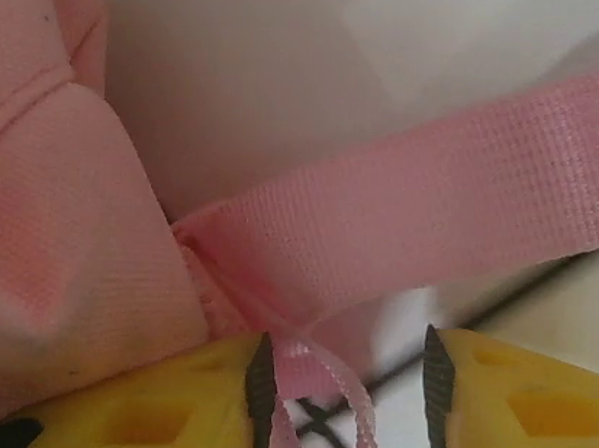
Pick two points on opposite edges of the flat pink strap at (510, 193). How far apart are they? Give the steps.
Real size ~ 2.5 cm
Edges: (482, 106), (533, 263)
Size in pixels = sqrt((533 - 482)**2 + (263 - 106)**2) = 165 px
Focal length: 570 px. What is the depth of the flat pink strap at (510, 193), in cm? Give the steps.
Depth = focal length * real size / size in pixels = 570 * 2.5 / 165 = 8.6 cm
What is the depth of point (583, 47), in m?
0.083
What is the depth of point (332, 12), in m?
0.098
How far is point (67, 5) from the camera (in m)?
0.097
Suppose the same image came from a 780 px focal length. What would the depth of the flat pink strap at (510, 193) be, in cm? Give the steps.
Depth = focal length * real size / size in pixels = 780 * 2.5 / 165 = 11.8 cm
